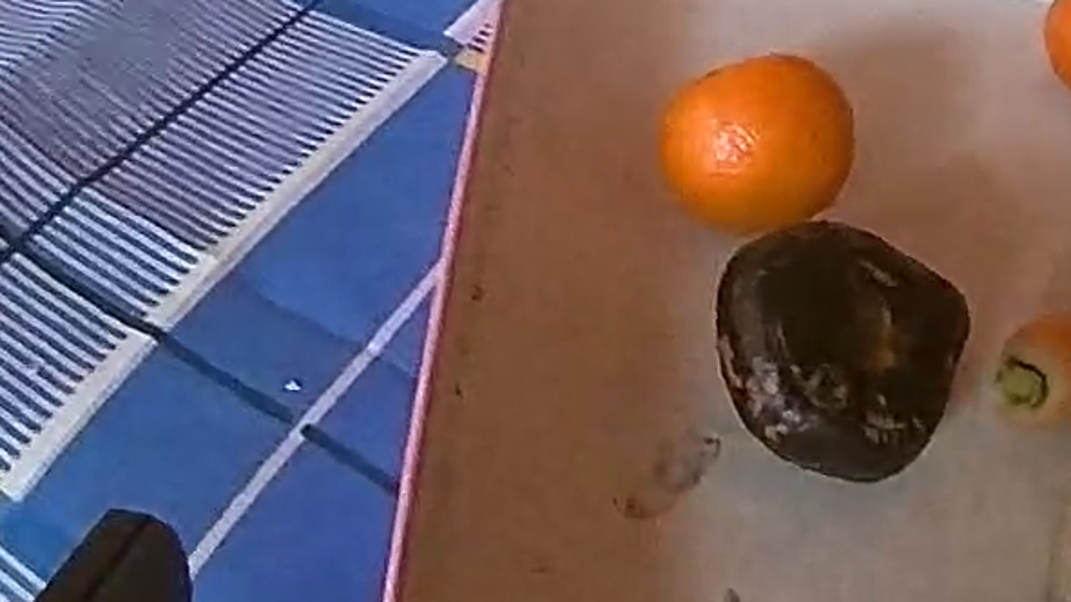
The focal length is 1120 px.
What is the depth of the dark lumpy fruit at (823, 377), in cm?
20.2
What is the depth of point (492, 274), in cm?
22.0
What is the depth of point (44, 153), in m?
0.223
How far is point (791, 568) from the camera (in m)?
0.185
